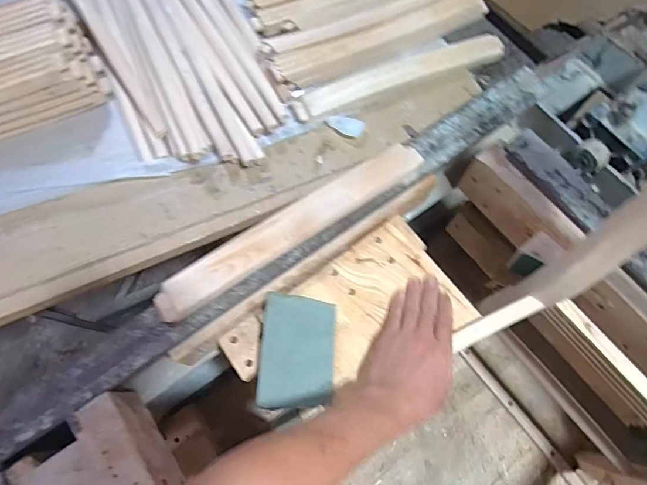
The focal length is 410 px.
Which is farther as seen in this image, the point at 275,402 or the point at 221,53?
the point at 221,53

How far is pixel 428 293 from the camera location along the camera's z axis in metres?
0.552

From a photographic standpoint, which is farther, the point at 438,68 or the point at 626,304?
the point at 438,68

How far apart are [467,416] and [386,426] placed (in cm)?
54.9

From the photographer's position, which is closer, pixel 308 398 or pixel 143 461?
pixel 143 461

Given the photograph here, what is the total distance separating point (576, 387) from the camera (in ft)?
2.775

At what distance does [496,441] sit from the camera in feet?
2.845

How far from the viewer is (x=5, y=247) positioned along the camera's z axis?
1.960 feet

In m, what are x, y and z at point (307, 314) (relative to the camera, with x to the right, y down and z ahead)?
(-0.020, 0.094, 0.541)

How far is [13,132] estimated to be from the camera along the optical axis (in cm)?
65.3

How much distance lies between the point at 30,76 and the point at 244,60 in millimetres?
309

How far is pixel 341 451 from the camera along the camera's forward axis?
371mm

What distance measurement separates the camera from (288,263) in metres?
0.542

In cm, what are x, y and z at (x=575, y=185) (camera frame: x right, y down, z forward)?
(35.9, -8.2, 59.0)

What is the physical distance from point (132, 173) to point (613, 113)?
29.42 inches

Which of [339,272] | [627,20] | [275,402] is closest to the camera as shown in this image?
[275,402]

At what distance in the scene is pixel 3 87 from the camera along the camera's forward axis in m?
0.575

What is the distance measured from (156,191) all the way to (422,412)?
48.6 centimetres

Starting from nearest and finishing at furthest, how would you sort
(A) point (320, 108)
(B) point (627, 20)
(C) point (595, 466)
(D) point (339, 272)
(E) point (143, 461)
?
(E) point (143, 461) < (D) point (339, 272) < (A) point (320, 108) < (C) point (595, 466) < (B) point (627, 20)

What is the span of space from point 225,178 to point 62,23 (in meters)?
0.335

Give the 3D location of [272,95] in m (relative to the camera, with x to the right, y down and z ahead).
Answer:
(-0.082, -0.239, 0.672)

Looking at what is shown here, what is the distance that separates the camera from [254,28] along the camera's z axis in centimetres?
74.0

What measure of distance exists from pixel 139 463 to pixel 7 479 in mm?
145
